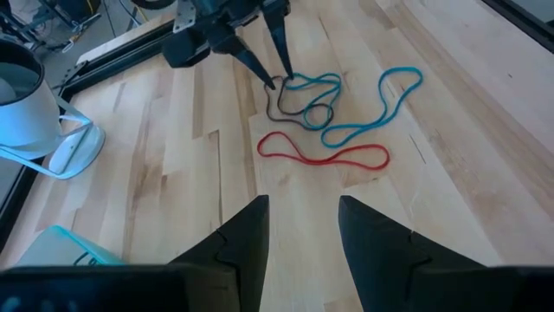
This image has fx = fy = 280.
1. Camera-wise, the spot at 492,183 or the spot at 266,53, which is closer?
the spot at 492,183
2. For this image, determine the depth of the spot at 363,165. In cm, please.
27.4 centimetres
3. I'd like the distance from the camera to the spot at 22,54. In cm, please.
36.7 centimetres
